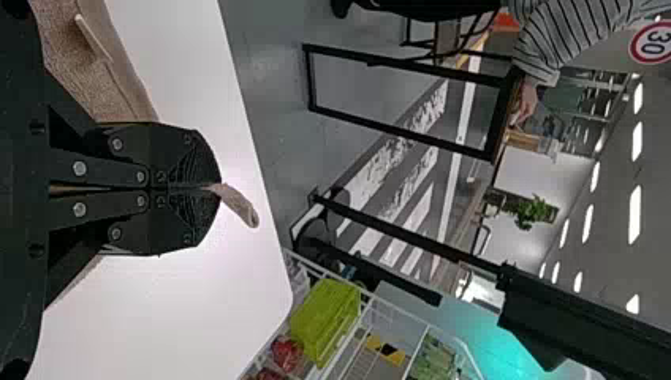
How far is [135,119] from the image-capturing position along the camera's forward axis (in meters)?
0.263

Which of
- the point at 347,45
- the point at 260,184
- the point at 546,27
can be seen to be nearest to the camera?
the point at 260,184

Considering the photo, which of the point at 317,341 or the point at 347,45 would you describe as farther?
the point at 347,45

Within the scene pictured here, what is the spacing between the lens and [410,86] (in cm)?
288.0

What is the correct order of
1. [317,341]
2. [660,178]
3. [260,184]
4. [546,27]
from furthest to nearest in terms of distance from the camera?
[660,178] > [317,341] > [546,27] > [260,184]

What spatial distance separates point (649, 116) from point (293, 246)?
840.0cm

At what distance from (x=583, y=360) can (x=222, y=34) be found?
186.3 cm

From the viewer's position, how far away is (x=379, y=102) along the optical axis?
244.9 centimetres

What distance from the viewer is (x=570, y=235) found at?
8393 millimetres

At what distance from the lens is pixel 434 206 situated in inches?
204.99

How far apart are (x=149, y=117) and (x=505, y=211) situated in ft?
34.937

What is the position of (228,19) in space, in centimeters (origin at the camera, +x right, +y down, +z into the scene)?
(-39.1, -61.6, 124.3)

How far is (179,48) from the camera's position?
275 millimetres

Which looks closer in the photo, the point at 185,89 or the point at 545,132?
the point at 185,89

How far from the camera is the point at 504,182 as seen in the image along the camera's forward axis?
10.222m

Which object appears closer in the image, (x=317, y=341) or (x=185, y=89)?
(x=185, y=89)

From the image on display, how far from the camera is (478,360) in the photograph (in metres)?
2.063

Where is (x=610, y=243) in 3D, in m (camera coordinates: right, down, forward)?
(4.955, 0.986, 6.124)

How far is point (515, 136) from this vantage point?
1365 mm

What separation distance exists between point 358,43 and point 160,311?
6.414ft

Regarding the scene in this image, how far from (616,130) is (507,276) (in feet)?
31.311

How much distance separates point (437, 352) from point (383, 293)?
3.230ft

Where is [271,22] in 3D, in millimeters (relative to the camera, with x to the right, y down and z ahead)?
(-267, -688, 1416)
